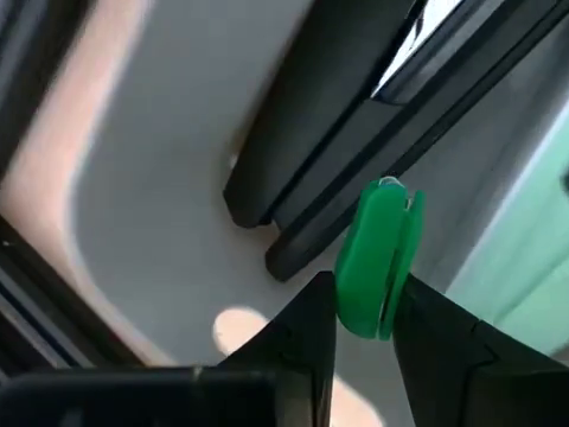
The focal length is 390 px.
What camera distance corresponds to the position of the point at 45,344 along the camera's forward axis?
215 mm

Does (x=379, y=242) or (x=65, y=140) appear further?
(x=65, y=140)

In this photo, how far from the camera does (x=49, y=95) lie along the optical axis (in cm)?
19.0

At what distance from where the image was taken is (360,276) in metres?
0.092

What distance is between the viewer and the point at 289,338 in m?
0.068

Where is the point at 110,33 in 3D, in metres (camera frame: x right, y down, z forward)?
(-0.072, -0.075, 0.169)

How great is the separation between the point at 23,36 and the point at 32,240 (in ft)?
0.339

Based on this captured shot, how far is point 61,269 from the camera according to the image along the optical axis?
21.7 centimetres

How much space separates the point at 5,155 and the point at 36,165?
0.55 inches

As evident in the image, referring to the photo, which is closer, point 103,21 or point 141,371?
point 141,371

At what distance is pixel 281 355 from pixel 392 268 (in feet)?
0.133

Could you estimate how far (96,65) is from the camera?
176 millimetres

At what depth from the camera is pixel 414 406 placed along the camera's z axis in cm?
8.2

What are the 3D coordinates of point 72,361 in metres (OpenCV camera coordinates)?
(-0.109, 0.077, 0.210)

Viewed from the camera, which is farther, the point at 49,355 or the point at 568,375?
the point at 49,355

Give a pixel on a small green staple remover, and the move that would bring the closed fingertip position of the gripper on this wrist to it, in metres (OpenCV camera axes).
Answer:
(376,256), offset (0.001, -0.010, -0.016)

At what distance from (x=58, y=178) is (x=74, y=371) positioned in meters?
0.189

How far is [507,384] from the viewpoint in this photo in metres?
0.045
